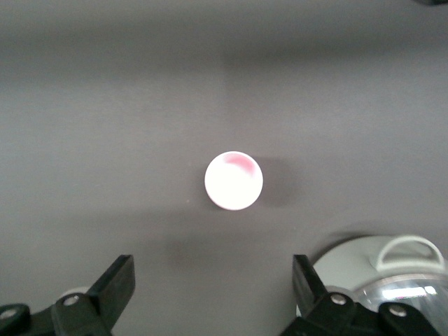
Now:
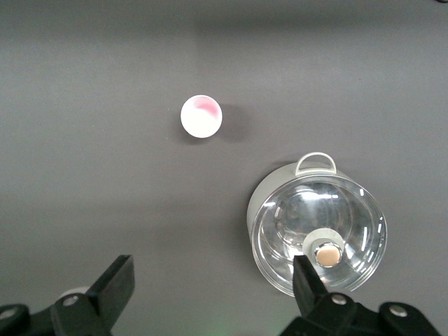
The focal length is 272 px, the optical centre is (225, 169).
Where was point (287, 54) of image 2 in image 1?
[347, 89]
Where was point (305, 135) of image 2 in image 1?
[376, 197]
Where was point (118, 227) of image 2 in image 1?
[126, 312]
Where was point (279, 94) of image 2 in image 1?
[338, 142]
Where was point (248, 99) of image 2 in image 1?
[294, 149]
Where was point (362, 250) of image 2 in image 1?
out of view
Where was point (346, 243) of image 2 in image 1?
out of view
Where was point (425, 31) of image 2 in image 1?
out of view
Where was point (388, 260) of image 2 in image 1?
out of view
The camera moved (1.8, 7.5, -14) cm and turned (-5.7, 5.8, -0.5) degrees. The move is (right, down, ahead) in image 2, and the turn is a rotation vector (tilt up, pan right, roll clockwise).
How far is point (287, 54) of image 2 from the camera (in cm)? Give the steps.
Match in image 1: (347, 89)
Lens distortion: small
Without the rotation = (347, 89) rotated by (5.7, -5.8, 0.5) degrees = (320, 63)
Disparity in x = 320 - 287 = 33 px
Pixels from centre = 320 - 225 = 95 px
Depth = (focal length * move right - pixels from centre * move ahead) / disparity = (272 * 1.8 - 95 * (-14)) / 33 = (489.6 - (-1330)) / 33 = 1819.6 / 33 = 55.1 cm
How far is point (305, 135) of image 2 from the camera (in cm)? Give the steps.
Match in image 1: (376, 197)
Lens distortion: small
Without the rotation = (376, 197) rotated by (5.7, -5.8, 0.5) degrees = (341, 170)
Disparity in x = 341 - 305 = 36 px
Pixels from centre = 341 - 225 = 116 px
Depth = (focal length * move right - pixels from centre * move ahead) / disparity = (272 * 1.8 - 116 * (-14)) / 36 = (489.6 - (-1624)) / 36 = 2113.6 / 36 = 58.7 cm
